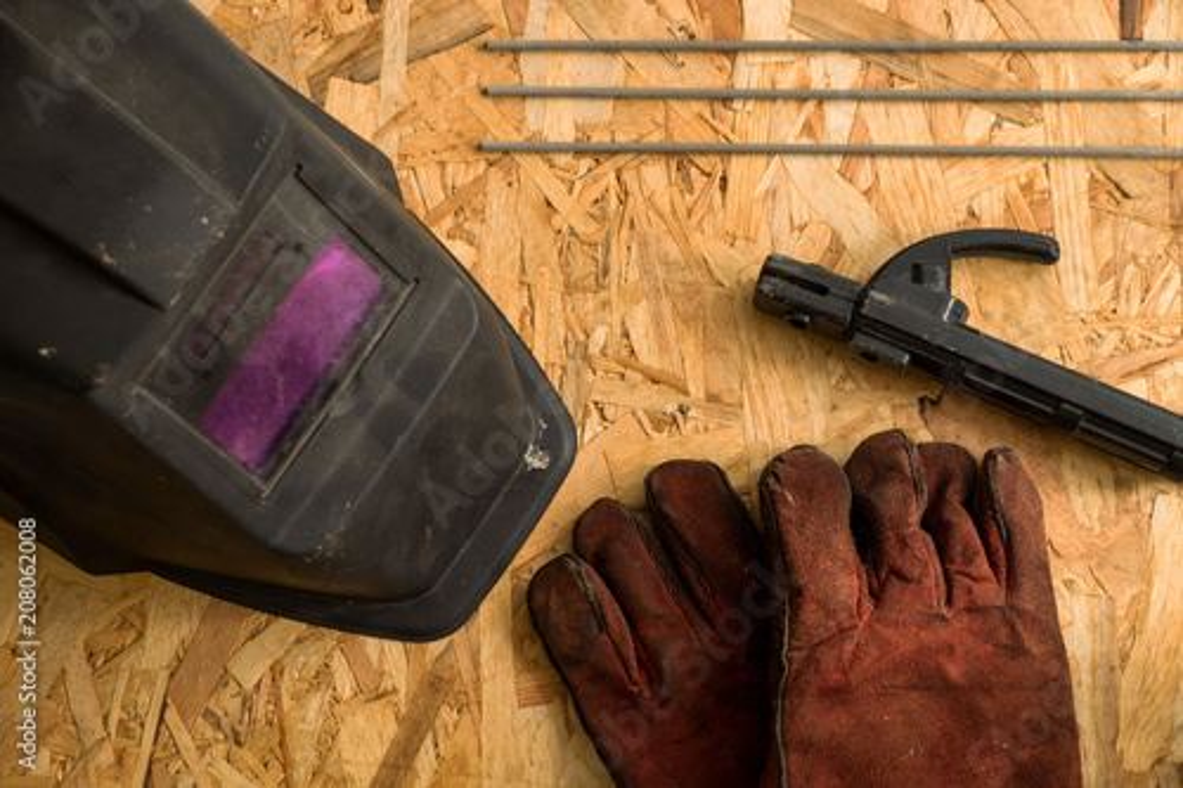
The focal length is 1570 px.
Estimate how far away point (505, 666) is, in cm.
74.0
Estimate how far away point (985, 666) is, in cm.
68.8
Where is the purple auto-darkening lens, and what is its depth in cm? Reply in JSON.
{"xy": [294, 356], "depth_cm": 60.4}
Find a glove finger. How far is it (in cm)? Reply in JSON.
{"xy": [812, 543], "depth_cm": 69.5}
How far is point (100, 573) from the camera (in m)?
0.734
